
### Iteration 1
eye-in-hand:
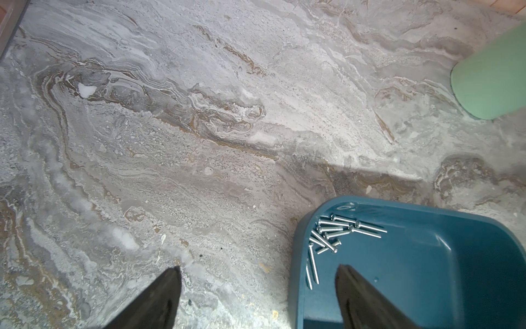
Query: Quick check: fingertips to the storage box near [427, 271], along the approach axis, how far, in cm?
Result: 9.1 cm
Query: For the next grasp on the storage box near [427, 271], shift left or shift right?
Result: right

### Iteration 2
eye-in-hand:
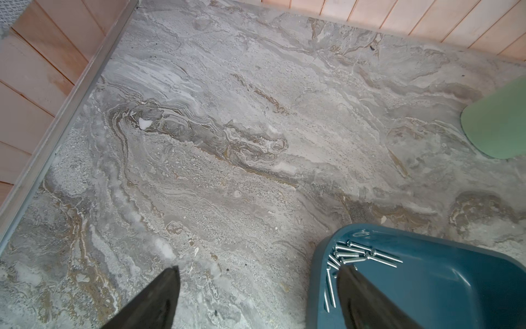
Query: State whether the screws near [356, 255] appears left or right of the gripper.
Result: right

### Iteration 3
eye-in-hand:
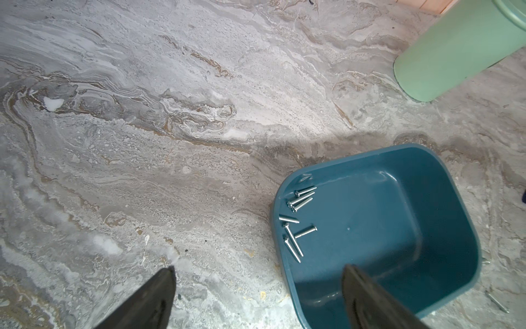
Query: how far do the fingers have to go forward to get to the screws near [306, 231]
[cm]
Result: 11.9 cm

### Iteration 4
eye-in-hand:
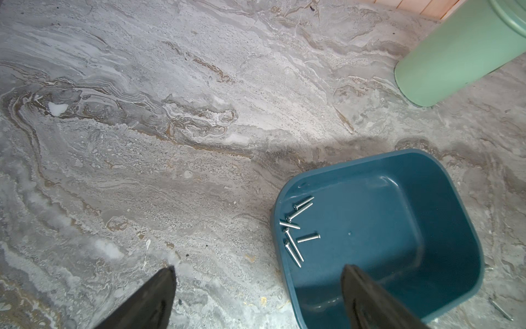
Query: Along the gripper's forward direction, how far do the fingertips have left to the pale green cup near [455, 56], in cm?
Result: 24.9 cm

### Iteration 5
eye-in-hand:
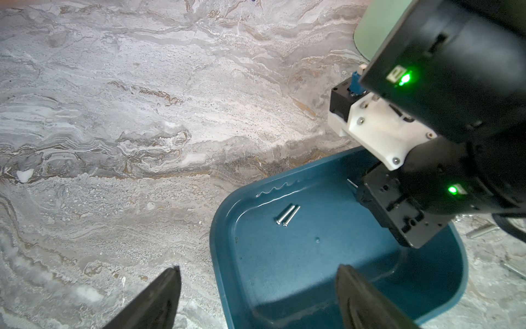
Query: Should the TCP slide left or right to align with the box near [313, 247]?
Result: right
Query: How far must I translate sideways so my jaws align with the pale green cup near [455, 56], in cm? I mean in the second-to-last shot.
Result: right: 29.1 cm
